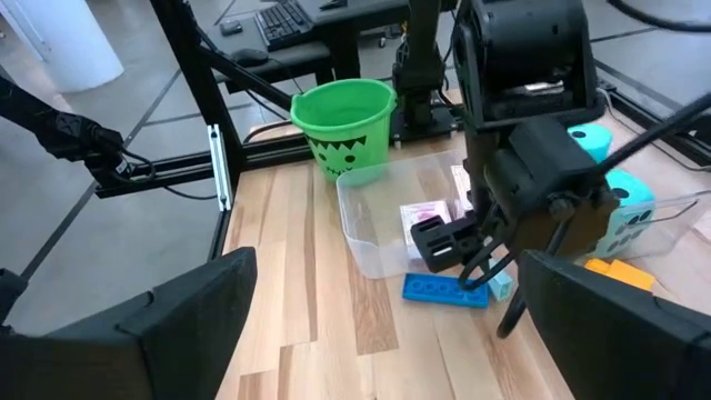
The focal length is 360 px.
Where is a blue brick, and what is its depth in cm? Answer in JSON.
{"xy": [426, 288], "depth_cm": 43.3}
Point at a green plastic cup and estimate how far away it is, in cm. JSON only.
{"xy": [341, 111], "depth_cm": 64.8}
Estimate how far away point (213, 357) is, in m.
0.08
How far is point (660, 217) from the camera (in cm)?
38.6
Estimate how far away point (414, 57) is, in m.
0.57
